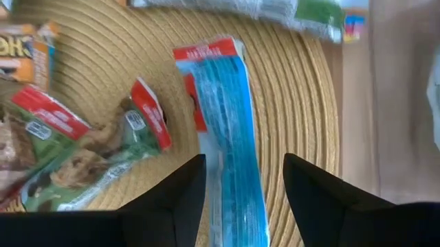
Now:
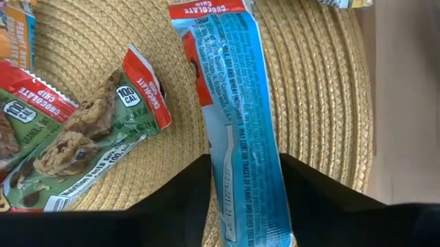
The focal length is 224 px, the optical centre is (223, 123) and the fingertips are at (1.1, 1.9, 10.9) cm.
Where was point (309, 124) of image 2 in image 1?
[287, 148]
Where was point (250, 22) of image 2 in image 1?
[240, 67]
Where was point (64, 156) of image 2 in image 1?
[78, 171]
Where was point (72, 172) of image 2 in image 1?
[83, 184]
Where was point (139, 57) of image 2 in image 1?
[146, 87]
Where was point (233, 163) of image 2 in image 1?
[222, 183]
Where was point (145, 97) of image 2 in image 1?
[150, 122]
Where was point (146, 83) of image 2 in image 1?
[151, 110]
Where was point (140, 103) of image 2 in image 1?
[145, 127]
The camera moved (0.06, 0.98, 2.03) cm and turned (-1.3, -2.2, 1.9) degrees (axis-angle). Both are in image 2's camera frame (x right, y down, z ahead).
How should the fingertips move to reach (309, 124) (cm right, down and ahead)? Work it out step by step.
In image 1: (287, 148)
Lens distortion: small
With the camera's turn undone = (287, 148) rotated by (1.3, 2.2, -1.9) degrees = (297, 141)
Shift in y = 141 - 124 = 17 px
Pixels from centre = 141 - 123 = 18 px
Depth = (focal length · move down - pixels from centre · move ahead) / shift = (224 · 0.98 - 18 · 2.03) / 17 = (219.52 - 36.54) / 17 = 182.98 / 17 = 10.8 cm
Right of the camera = (x - centre x) · depth / focal length = (309 - 223) · 10.8 / 224 = 4.1 cm
Down from the camera = (y - centre y) · depth / focal length = (124 - 123) · 10.8 / 224 = 0.0 cm
Offset = (right, down, depth) - fingertips = (4.1, 0.0, 10.8) - (1.1, 1.9, 10.9) = (3.0, -1.9, -0.1) cm
Between the fingers? maybe
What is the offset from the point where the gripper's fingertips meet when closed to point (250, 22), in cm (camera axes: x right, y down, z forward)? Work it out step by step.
In image 1: (240, 67)
Lens distortion: small
With the camera's turn undone = (240, 67) rotated by (1.3, 2.2, -1.9) degrees = (247, 61)
Shift in y = 61 - 22 = 39 px
Pixels from centre = 61 - 123 = -62 px
Depth = (focal length · move down - pixels from centre · move ahead) / shift = (224 · 0.98 - (-62) · 2.03) / 39 = (219.52 - (-125.86)) / 39 = 345.38 / 39 = 8.9 cm
Right of the camera = (x - centre x) · depth / focal length = (250 - 223) · 8.9 / 224 = 1.1 cm
Down from the camera = (y - centre y) · depth / focal length = (22 - 123) · 8.9 / 224 = -4.0 cm
Offset = (right, down, depth) - fingertips = (1.1, -4.0, 8.9) - (1.1, 1.9, 10.9) = (0.0, -5.9, -2.0) cm
Between the fingers? no
